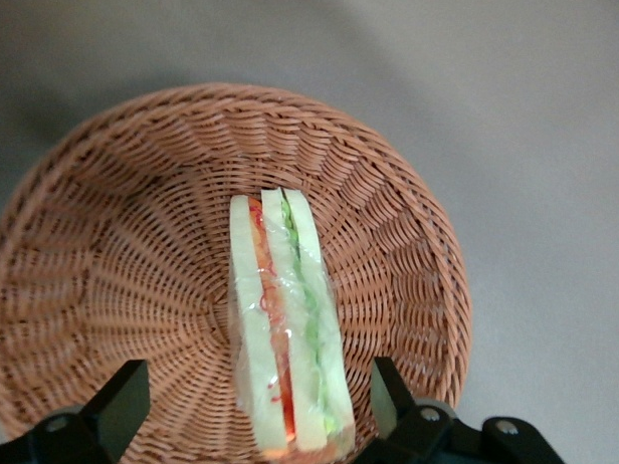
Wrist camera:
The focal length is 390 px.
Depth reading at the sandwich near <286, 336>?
Around 185 mm

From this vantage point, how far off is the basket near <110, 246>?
Around 264 mm

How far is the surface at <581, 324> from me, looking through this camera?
Around 300 mm

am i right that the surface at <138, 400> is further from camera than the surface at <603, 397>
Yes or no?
No

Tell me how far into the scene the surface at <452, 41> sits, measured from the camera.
Around 282 mm

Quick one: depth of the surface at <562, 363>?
Around 300 mm

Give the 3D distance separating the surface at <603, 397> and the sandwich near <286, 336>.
Around 284 mm

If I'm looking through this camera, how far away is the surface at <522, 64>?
Around 286 mm

